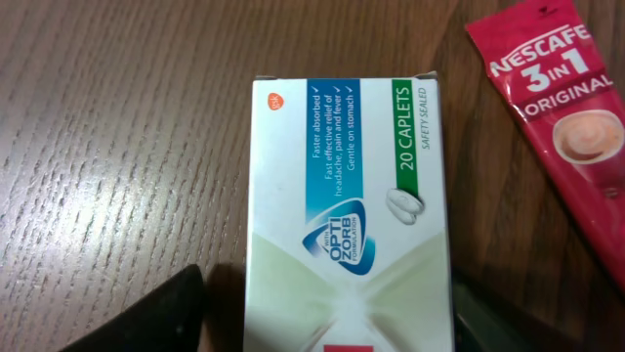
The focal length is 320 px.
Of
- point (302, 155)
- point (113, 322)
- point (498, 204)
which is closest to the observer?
point (113, 322)

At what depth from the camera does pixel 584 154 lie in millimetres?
95

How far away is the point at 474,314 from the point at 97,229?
11.1cm

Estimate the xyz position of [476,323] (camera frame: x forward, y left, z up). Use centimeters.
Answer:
(6.7, -3.6, -3.2)

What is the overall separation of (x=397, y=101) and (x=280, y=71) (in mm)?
47

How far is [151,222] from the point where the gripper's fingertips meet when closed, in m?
0.055

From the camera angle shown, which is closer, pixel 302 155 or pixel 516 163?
pixel 302 155

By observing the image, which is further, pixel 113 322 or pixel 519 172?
pixel 519 172

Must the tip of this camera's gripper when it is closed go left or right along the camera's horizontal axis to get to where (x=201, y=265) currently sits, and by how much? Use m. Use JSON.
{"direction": "left", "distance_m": 0.034}

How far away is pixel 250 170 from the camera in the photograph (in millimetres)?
82

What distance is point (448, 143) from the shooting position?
0.107 metres

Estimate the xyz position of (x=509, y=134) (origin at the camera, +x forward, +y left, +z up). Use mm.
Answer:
(107, -68, 14)

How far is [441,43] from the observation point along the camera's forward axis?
0.114 m

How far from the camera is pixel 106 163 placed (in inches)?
4.19

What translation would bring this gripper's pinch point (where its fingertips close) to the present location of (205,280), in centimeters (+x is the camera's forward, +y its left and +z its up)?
(0.5, 3.3, 0.2)

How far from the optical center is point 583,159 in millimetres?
95

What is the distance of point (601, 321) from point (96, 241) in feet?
0.527

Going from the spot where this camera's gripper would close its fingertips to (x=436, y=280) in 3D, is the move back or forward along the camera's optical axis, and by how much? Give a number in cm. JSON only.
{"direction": "back", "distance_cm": 1.8}

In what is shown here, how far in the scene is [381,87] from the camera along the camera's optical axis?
0.084m

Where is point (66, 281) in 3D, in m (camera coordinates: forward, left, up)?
(0.100, 0.077, -0.034)

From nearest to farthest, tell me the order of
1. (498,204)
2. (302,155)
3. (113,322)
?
1. (113,322)
2. (302,155)
3. (498,204)

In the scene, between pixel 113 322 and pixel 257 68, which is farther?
pixel 257 68

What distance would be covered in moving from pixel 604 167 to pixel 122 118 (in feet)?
0.506

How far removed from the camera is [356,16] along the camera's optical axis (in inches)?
4.56

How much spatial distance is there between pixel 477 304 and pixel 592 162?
64 millimetres

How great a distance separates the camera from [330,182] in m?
0.081

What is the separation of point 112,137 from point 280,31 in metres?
0.070
